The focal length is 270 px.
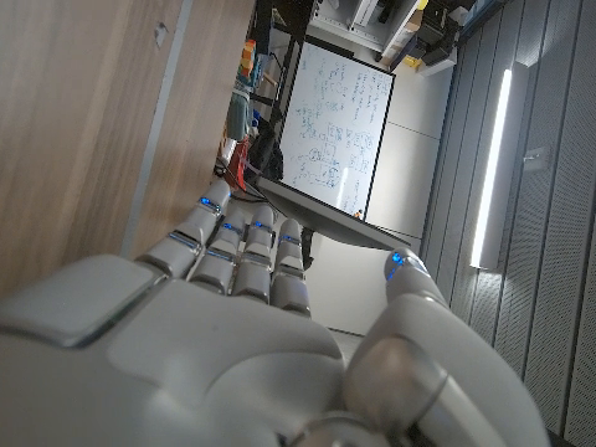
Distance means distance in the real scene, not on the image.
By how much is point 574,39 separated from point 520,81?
0.269 metres

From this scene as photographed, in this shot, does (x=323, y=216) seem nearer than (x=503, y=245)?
Yes

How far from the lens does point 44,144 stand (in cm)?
13.3

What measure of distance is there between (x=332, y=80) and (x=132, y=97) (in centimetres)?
215.5

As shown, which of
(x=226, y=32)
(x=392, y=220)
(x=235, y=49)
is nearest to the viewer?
(x=226, y=32)

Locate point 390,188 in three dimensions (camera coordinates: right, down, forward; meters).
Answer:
(0.813, -0.286, 2.392)

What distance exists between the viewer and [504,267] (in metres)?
1.574

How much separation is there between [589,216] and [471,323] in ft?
2.679

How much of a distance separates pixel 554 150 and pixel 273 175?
157.4 cm

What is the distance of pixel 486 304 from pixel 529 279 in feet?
0.962

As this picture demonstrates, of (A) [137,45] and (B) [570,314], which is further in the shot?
(B) [570,314]

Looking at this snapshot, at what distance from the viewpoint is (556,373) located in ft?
3.920

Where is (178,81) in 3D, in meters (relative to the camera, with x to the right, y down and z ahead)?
(-0.112, -0.124, 0.265)

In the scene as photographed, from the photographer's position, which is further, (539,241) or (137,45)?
(539,241)

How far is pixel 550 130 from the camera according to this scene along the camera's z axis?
1502mm

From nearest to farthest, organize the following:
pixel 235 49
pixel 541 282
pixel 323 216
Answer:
pixel 235 49
pixel 323 216
pixel 541 282

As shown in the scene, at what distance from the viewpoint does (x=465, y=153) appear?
2.129 m

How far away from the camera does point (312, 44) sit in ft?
6.877

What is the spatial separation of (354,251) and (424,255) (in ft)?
1.980

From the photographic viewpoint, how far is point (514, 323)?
1.440 m

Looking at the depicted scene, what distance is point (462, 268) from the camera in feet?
6.166

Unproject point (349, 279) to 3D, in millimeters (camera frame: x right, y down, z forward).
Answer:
(439, 443, 2308)

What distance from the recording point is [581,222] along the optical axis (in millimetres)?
1248
